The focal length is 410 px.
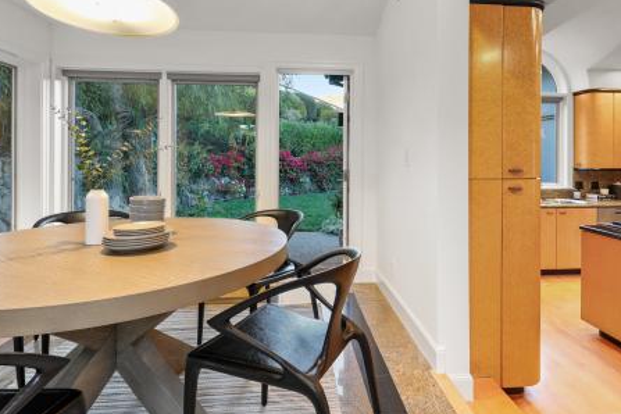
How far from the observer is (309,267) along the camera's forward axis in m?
1.58

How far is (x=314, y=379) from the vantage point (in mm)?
1230

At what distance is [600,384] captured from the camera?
231 centimetres

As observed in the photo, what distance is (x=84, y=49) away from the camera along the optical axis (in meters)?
3.59

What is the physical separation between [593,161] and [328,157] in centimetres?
330

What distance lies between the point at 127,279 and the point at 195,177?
2.86 metres

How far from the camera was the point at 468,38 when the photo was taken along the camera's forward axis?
196 cm

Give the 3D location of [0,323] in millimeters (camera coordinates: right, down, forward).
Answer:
(-672, 243, 971)

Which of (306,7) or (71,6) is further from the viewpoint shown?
(306,7)

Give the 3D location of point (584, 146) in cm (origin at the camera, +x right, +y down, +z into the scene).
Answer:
(334, -76, 465)

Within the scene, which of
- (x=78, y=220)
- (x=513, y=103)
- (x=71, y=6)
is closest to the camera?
(x=71, y=6)

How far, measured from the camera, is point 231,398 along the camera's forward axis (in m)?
2.02

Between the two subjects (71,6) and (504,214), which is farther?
(504,214)

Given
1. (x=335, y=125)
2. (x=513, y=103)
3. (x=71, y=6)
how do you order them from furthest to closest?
(x=335, y=125) → (x=513, y=103) → (x=71, y=6)

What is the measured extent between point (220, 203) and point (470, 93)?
263 cm

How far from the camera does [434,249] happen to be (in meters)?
2.15

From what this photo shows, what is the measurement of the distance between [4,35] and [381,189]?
314 centimetres

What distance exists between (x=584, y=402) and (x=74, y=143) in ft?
14.0

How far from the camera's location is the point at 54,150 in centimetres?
370

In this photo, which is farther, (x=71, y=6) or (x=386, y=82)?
(x=386, y=82)

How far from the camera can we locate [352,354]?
7.84ft

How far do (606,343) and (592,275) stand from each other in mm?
453

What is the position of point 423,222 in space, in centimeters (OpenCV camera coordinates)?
(67, 7, 233)
